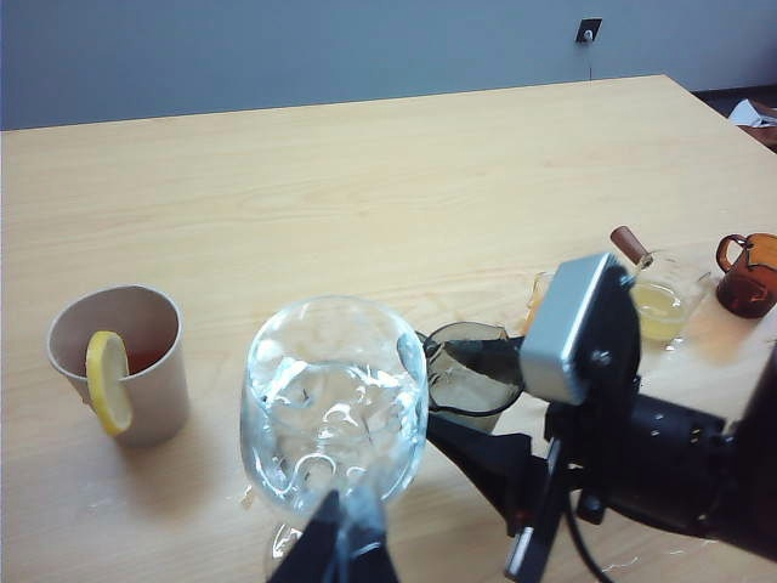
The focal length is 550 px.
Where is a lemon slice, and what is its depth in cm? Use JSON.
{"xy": [106, 355], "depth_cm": 29.3}
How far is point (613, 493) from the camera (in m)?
0.267
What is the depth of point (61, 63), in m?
1.481
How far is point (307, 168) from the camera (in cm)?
62.1
